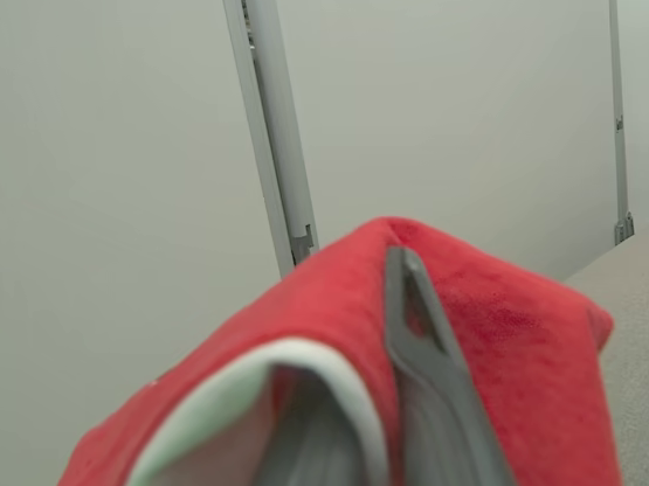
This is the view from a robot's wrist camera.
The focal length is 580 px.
The camera depth at the spot at (x=21, y=1) is 574 mm.
Along the camera's viewing axis, the spot at (x=41, y=50) is 593 mm out.
The range from the camera to the spot at (x=215, y=208) is 735 mm.
